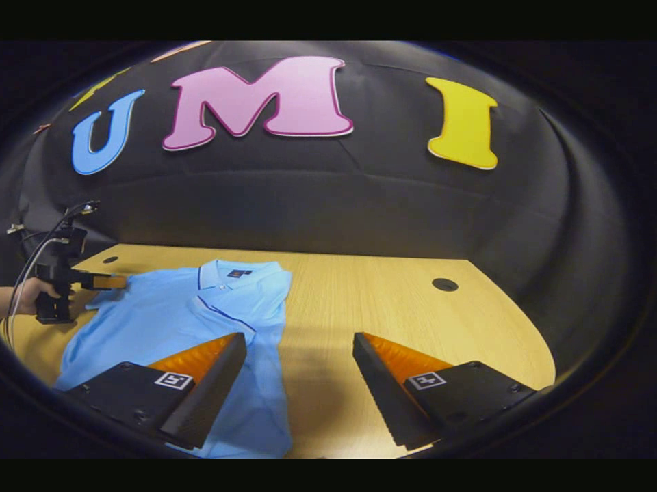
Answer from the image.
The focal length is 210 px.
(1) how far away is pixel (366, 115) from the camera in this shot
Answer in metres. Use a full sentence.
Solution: Seen from the camera, pixel (366, 115) lies at a depth of 0.305 metres.
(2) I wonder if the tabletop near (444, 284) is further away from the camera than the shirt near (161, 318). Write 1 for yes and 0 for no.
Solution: 1
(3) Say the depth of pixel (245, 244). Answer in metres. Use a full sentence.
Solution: From the look of it, pixel (245, 244) is 0.510 metres from the camera.
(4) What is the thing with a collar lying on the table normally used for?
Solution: It is a garment worn on the upper body.
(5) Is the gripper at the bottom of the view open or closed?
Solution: The gripper is open, with a clear gap between its two fingers.
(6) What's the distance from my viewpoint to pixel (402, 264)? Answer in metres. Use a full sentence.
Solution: From the viewpoint of this photo, pixel (402, 264) is 0.487 metres away.
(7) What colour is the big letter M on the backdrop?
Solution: Pink with a darker pink edge
